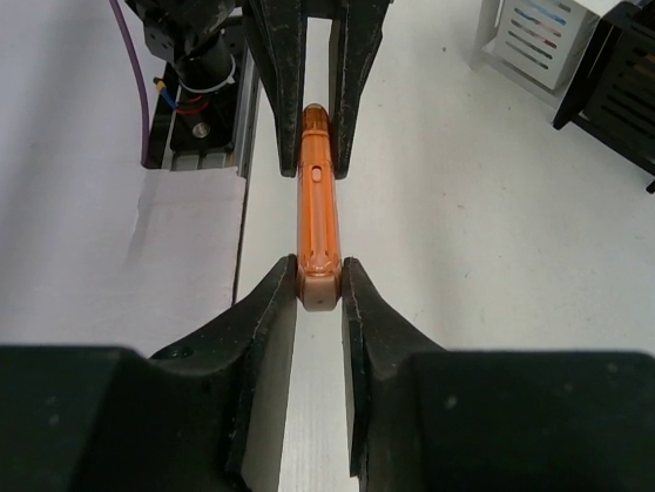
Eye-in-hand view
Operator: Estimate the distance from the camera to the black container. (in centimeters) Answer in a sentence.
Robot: The black container has a depth from the camera of 36.1 cm.
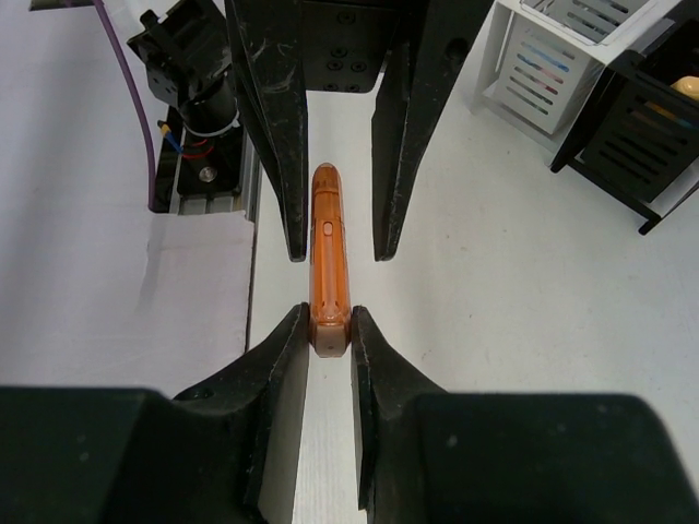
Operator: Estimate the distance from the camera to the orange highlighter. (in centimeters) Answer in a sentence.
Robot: The orange highlighter has a depth from the camera of 13.3 cm.
